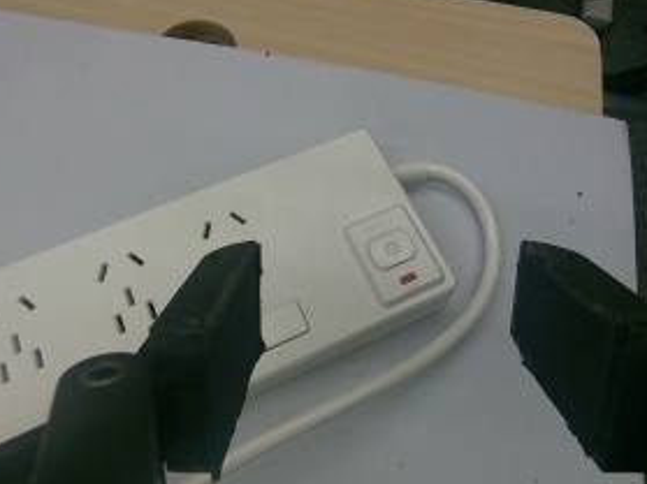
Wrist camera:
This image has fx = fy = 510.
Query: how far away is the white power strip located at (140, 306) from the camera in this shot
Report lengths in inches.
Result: The camera is 7.8 inches from the white power strip located at (140, 306).
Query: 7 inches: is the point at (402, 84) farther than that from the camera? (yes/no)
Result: yes
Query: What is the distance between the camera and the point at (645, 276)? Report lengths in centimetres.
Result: It's roughly 86.6 centimetres from the lens.
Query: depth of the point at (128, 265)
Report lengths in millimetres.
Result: 204 millimetres, roughly.
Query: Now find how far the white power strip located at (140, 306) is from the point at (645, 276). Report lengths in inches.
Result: My estimate is 36.5 inches.
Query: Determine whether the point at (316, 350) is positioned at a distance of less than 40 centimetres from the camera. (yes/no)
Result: yes
